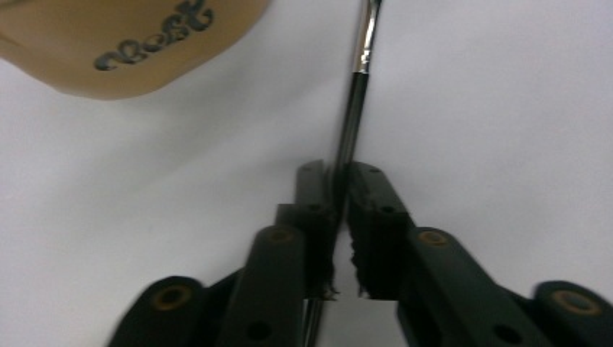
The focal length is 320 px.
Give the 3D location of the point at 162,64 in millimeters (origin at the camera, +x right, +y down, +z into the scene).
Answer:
(-40, -31, 88)

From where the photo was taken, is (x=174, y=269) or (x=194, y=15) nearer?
(x=194, y=15)

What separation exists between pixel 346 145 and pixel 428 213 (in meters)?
0.037

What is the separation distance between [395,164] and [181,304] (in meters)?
0.080

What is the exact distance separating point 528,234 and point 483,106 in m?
0.047

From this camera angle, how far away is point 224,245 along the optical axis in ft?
0.374

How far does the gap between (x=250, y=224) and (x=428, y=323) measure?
2.71 inches

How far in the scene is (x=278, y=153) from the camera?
0.110m

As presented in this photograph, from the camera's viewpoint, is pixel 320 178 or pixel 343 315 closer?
pixel 320 178

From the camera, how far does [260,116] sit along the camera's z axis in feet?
0.360

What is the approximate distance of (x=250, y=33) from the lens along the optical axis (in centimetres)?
10.8

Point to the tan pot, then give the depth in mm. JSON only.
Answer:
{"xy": [123, 39], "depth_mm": 70}

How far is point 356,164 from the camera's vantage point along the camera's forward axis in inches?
4.13

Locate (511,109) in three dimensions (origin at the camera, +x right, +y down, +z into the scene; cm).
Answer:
(6.9, -2.1, 10.4)

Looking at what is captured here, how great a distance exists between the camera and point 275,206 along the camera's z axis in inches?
4.40

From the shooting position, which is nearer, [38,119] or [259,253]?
[259,253]

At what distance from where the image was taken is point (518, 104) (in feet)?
0.341

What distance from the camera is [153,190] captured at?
0.114m
